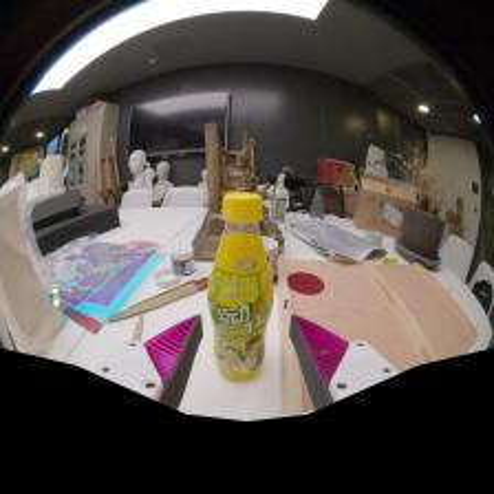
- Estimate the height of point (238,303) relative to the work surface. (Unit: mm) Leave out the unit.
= 142
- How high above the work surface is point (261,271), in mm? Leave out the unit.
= 166
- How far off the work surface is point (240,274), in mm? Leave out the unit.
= 166
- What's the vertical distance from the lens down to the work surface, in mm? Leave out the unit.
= 245
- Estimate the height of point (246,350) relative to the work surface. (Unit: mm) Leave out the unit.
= 77
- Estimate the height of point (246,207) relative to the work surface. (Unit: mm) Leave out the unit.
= 217
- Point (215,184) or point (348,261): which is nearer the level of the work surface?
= point (348,261)
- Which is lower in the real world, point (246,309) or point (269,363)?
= point (269,363)
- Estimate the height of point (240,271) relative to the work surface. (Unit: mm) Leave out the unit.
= 169
